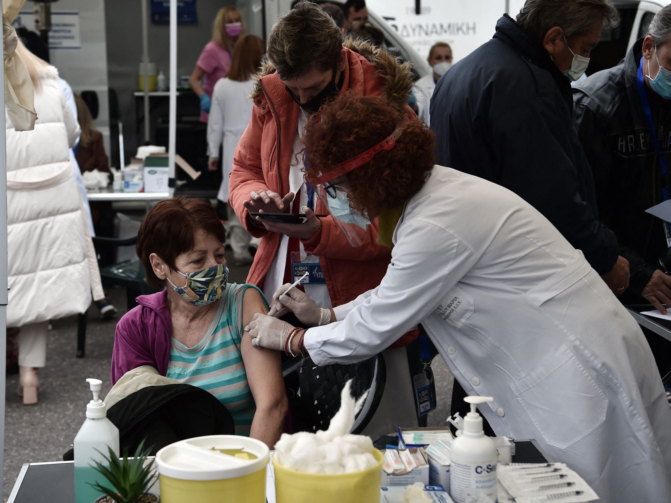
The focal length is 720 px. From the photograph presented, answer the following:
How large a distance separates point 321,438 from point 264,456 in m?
0.09

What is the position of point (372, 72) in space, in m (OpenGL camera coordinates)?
(0.11, 0.55, -2.20)

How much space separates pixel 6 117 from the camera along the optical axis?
370cm

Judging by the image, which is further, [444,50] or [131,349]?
[444,50]

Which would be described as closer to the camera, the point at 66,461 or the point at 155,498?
the point at 155,498

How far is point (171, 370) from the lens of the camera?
6.49ft

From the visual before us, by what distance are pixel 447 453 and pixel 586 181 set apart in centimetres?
120

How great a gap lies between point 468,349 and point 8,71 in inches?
70.9

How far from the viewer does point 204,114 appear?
23.5ft

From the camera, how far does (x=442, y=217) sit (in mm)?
1564

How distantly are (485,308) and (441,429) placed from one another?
1.04 feet

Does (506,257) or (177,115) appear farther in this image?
(177,115)

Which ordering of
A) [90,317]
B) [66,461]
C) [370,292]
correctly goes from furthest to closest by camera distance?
1. [90,317]
2. [370,292]
3. [66,461]

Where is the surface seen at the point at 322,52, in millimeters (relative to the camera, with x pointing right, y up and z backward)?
(-37, 568, -2043)

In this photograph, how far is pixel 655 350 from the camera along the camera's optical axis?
286 cm

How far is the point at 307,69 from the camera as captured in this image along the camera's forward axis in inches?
80.8

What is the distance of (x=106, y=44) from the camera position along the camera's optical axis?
7.32 metres

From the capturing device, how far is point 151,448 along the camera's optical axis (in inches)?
47.3

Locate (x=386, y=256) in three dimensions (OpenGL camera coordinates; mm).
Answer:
(160, -15, -2250)

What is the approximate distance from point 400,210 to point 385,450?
579mm

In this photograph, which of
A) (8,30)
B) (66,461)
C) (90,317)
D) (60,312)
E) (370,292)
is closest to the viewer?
(66,461)

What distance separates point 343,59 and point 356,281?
2.23 feet

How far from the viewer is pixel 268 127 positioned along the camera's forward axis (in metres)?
2.30
